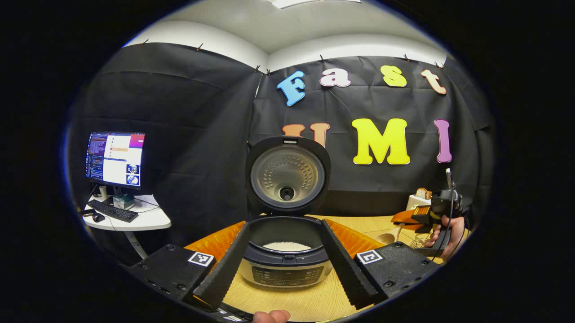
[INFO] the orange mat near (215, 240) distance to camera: 0.094 metres
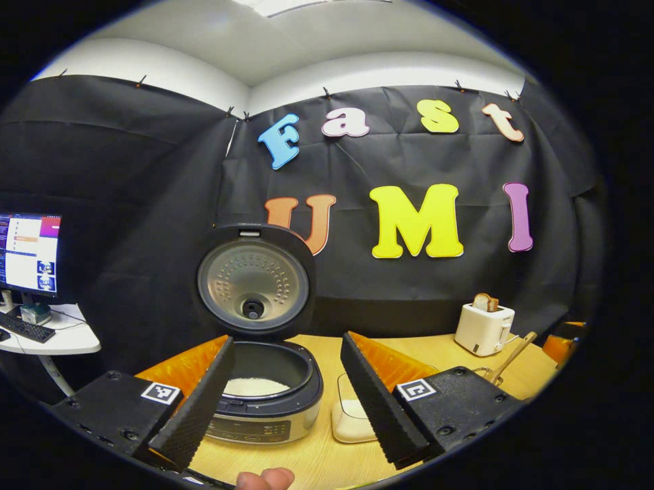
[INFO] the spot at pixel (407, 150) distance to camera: 0.718 metres
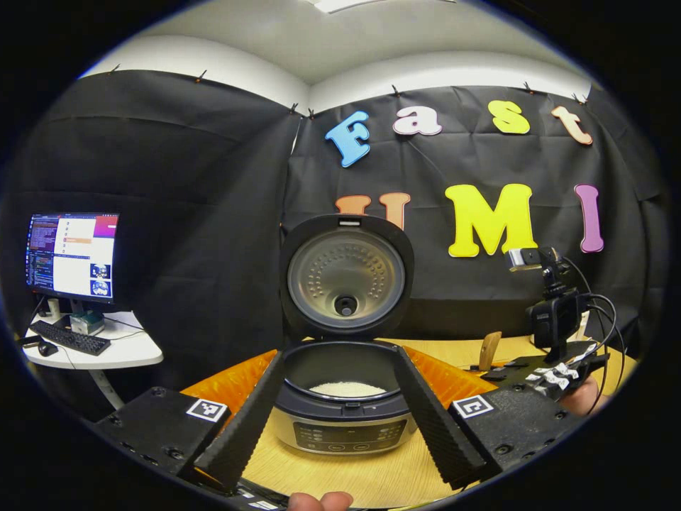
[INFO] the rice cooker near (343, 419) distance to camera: 0.155 metres
